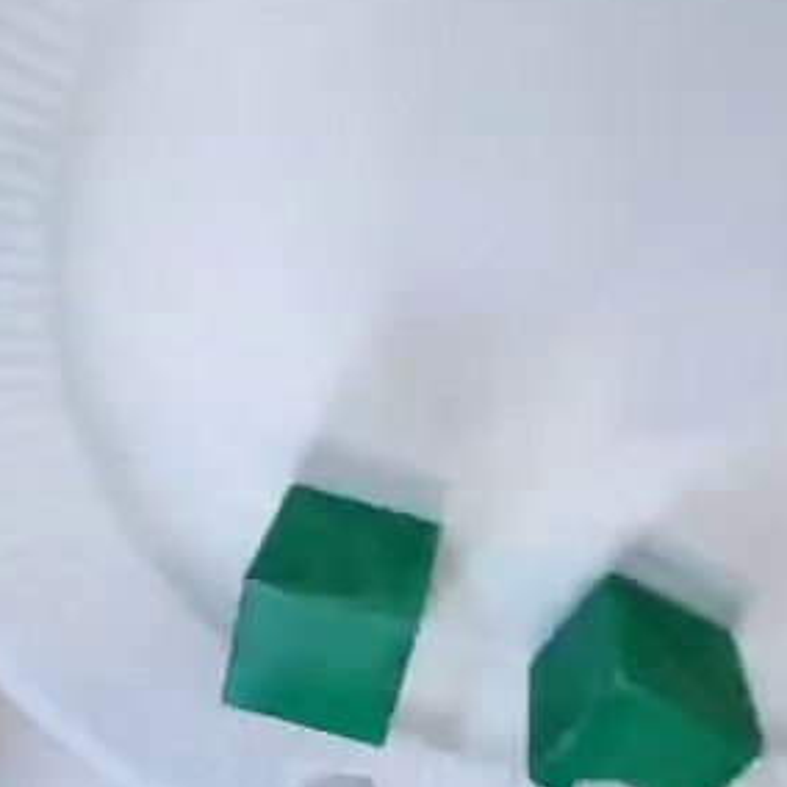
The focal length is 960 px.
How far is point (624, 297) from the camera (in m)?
0.118
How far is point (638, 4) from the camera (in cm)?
10.4
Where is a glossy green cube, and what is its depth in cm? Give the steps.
Location: (641, 705)
Endpoints: (538, 656), (743, 766)
Size in pixels = √((743 − 538)² + (766 − 656)²) = 233 px
True size ≈ 2.9 cm
Distance = focal length × true size / size in pixels = 960 × 2.9 / 233 = 11.9 cm
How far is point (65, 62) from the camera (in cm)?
11.1
